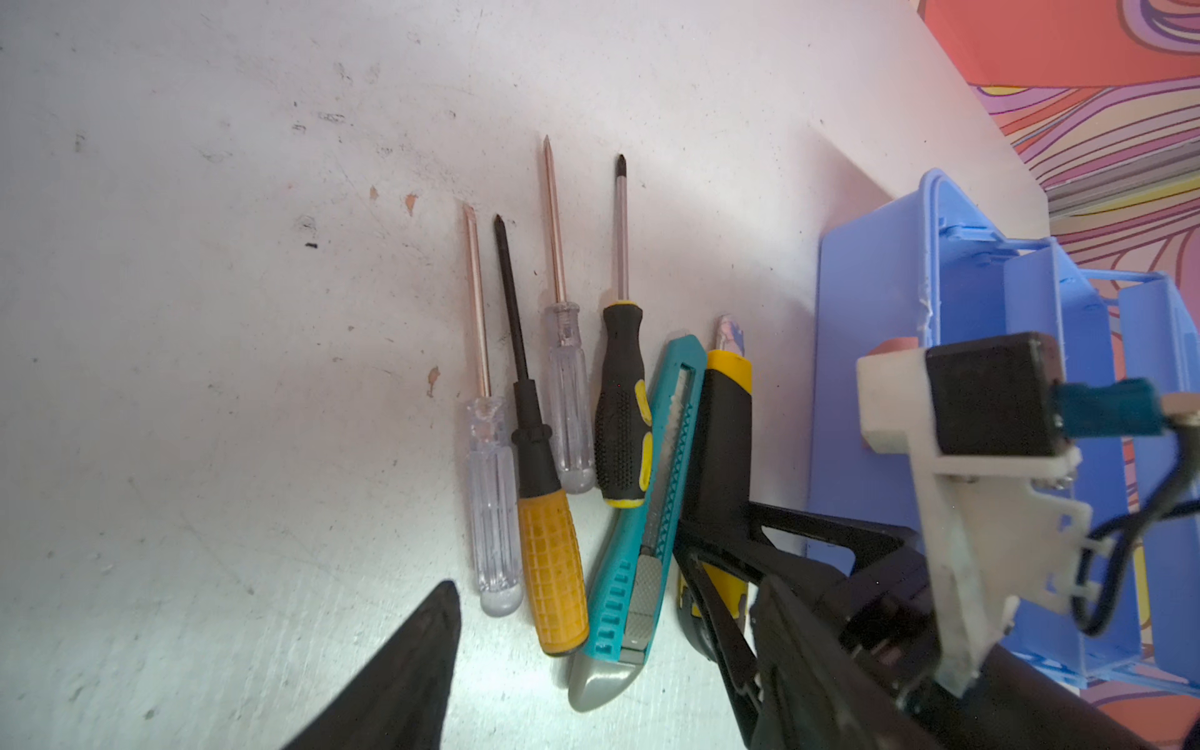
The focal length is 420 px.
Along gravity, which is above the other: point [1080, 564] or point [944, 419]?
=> Point [1080, 564]
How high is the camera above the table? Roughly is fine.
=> Roughly 17 cm
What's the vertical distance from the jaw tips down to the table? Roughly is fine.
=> Roughly 8 cm
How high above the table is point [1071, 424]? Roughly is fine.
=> Roughly 14 cm
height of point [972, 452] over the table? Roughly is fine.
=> Roughly 12 cm
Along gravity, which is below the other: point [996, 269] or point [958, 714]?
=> Point [996, 269]
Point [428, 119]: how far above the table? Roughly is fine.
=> Roughly 0 cm
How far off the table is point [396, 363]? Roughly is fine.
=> Roughly 0 cm
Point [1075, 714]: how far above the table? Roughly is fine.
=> Roughly 13 cm
